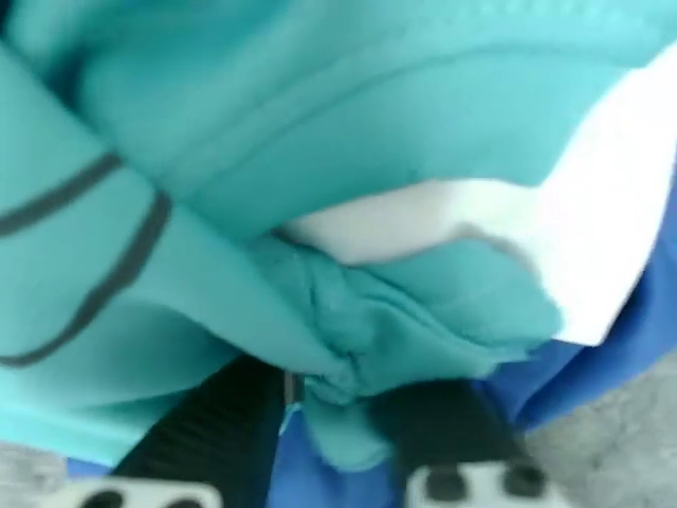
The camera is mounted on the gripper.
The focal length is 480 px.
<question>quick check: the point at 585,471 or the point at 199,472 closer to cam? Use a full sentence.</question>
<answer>Between the point at 585,471 and the point at 199,472, the lens is nearest to the point at 199,472.</answer>
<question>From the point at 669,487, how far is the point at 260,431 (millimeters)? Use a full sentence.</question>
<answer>Between the point at 669,487 and the point at 260,431, the distance is 146 millimeters.</answer>
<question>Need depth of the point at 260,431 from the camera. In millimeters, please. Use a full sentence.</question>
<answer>The distance between the camera and the point at 260,431 comes out to 94 millimeters.</answer>
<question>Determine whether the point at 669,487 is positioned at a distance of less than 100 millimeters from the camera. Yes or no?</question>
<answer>no</answer>
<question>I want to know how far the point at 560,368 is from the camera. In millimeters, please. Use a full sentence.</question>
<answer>Seen from the camera, the point at 560,368 lies at a depth of 127 millimeters.</answer>
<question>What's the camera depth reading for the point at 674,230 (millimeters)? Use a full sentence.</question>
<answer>In camera coordinates, the point at 674,230 has a depth of 115 millimeters.</answer>
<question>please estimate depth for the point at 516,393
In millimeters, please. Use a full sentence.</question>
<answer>The point at 516,393 has a depth from the camera of 129 millimeters.</answer>
